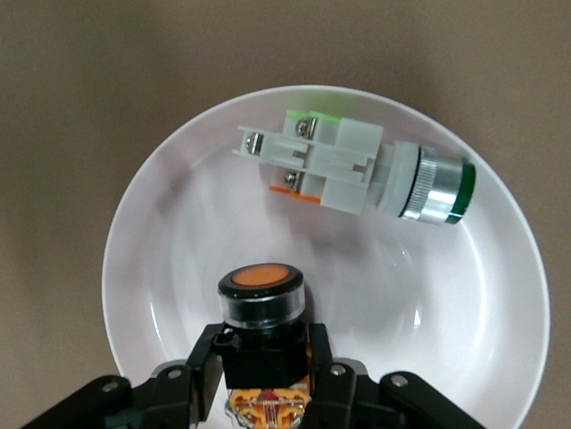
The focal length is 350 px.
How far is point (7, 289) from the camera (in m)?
0.193
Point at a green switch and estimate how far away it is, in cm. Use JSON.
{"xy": [357, 171], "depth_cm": 11.4}
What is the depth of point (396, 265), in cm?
14.9
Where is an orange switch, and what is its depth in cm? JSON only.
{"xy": [263, 300], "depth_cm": 12.7}
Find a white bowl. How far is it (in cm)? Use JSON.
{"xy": [177, 193], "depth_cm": 16.1}
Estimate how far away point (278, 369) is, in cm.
13.2
